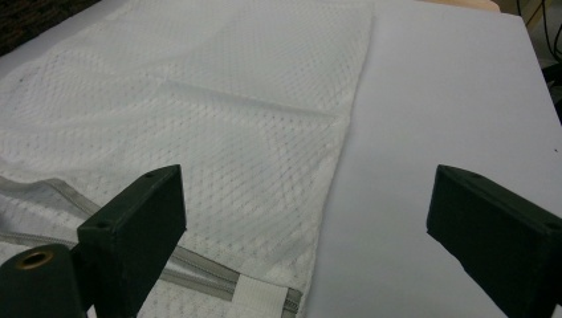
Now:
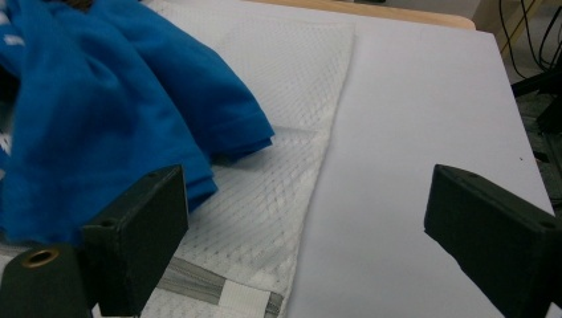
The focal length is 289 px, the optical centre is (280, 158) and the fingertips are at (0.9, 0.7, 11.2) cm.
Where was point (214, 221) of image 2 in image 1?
[226, 211]
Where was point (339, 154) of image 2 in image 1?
[360, 141]
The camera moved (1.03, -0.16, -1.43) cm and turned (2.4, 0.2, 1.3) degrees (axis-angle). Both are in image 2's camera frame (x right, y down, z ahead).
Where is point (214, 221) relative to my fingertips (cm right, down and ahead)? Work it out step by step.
Match in image 1: (226, 211)
Lens distortion: small
Without the rotation = (226, 211) rotated by (-2.4, -0.2, -1.3) degrees = (226, 225)
Parallax in x = 226 − 214 = 12 px
Pixels from centre = 226 − 280 = -54 px
Depth = (focal length × move right − pixels from centre × move ahead) ÷ parallax = (289 × 1.03 − (-54) × (-1.43)) ÷ 12 = (297.67 − 77.22) ÷ 12 = 220.45 ÷ 12 = 18.4 cm
Right of the camera = (x − centre x) × depth ÷ focal length = (214 − 280) × 18.4 ÷ 289 = -4.2 cm
Down from the camera = (y − centre y) × depth ÷ focal length = (221 − 158) × 18.4 ÷ 289 = 4.0 cm
Offset = (right, down, depth) − fingertips = (-4.2, 4.0, 18.4) − (0.9, 0.7, 11.2) = (-5.1, 3.3, 7.2) cm
Between the fingers? no
